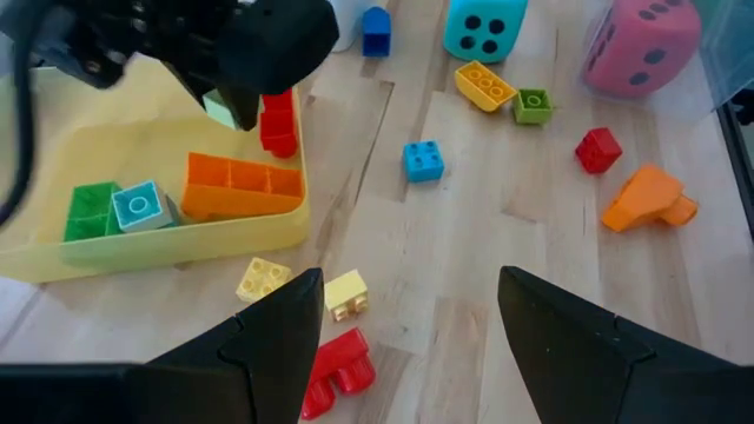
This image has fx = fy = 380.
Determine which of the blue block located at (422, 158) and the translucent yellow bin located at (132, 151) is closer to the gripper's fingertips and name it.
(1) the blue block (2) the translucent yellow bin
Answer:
1
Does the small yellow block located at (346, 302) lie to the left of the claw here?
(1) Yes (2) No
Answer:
1
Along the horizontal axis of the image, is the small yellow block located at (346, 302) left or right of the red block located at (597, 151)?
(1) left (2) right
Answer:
1
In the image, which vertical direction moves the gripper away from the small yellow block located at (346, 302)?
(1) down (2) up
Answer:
2
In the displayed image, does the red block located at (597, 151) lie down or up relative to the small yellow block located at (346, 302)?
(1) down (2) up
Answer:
2
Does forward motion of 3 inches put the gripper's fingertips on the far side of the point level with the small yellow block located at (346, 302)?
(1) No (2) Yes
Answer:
1
